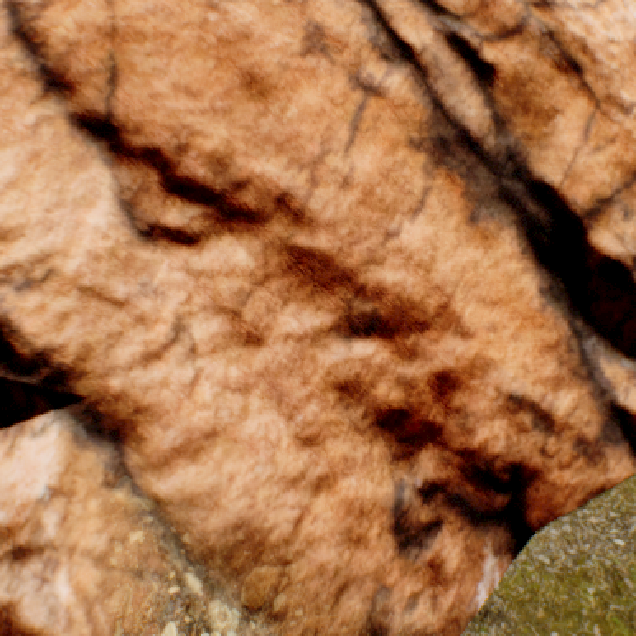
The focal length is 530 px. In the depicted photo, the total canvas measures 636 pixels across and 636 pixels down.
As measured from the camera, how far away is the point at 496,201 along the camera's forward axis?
4926mm

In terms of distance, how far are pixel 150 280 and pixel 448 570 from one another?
3681 millimetres

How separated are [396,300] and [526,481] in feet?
7.20

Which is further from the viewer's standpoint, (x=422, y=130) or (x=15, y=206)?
(x=422, y=130)

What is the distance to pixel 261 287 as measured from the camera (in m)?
4.49

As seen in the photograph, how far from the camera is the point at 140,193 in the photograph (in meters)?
4.22

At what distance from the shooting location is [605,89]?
524 cm

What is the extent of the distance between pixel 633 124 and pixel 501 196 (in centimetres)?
187

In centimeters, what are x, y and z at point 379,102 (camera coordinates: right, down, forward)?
(57, -197, 468)

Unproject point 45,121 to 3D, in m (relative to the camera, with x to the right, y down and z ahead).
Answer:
(-2.02, -1.48, 4.04)

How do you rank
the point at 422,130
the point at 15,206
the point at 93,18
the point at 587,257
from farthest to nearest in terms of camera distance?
the point at 587,257 > the point at 422,130 > the point at 93,18 > the point at 15,206

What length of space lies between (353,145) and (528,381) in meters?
2.79

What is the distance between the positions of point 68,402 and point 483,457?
3.56m

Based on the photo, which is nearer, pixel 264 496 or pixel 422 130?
pixel 264 496

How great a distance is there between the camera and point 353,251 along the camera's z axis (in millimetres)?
4650

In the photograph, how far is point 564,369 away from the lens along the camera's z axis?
510cm

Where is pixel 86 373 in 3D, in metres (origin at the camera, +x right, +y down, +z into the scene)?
(-1.64, 0.38, 3.95)

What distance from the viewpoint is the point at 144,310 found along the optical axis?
4.13 m

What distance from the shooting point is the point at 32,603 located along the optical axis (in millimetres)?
3133

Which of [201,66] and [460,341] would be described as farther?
[460,341]

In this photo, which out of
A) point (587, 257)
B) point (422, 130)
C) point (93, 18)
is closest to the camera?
point (93, 18)

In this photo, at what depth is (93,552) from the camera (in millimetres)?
3502

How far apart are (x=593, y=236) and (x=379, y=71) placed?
107 inches
